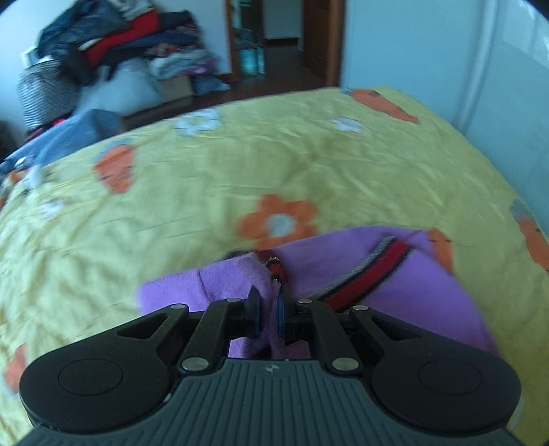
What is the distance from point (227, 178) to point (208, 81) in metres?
1.79

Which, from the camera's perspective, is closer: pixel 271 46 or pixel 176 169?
pixel 176 169

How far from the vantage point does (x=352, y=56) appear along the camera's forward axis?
1.04 m

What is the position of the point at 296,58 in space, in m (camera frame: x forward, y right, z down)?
(2.491, 0.304, -1.994)

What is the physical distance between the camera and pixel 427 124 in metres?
0.45

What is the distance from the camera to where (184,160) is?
393 millimetres

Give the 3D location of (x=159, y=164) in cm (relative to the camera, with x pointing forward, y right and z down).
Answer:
(39.2, -18.5, -11.1)

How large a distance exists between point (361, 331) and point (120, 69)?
1836 mm

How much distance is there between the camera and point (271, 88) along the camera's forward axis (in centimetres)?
191.0

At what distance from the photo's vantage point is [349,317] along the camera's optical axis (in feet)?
0.30

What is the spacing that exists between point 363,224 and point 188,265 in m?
0.21

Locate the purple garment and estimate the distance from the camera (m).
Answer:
(405, 302), 0.229 m

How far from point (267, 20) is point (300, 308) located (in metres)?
4.13

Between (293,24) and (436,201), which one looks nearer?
(436,201)

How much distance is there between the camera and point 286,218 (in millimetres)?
310

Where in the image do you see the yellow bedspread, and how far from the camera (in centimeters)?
(206,178), 36.2 centimeters

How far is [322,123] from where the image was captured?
1.442 feet

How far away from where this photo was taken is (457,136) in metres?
0.43
